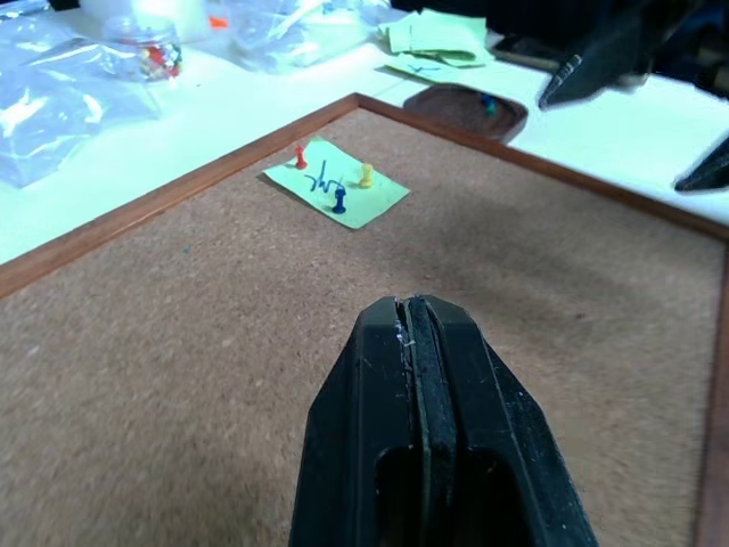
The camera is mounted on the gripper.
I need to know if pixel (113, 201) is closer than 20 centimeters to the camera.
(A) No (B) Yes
(A) No
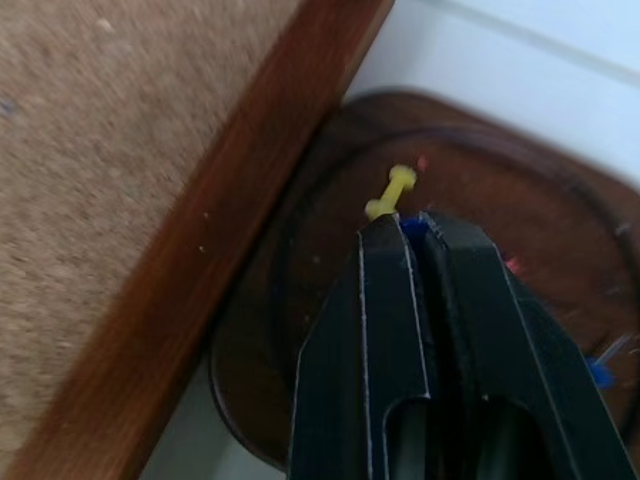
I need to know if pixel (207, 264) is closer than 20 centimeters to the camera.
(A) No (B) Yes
(B) Yes
